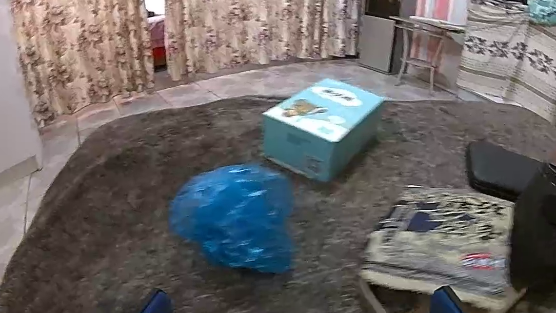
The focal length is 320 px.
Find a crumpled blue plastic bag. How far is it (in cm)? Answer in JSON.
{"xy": [236, 225], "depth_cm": 16.5}
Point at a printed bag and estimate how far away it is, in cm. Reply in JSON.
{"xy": [442, 235], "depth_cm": 18.8}
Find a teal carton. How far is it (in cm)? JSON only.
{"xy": [322, 126], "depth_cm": 25.2}
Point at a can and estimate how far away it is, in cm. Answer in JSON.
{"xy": [540, 235], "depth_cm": 16.4}
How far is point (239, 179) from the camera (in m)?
0.17
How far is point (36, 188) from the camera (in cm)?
109.1
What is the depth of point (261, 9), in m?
2.13
